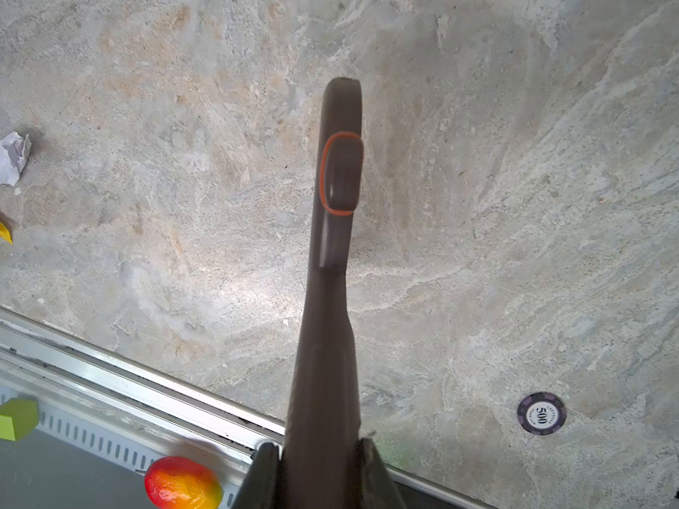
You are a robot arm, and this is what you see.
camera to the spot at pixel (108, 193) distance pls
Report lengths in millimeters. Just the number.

322

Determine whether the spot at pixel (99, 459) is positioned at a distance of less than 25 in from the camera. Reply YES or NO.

YES.

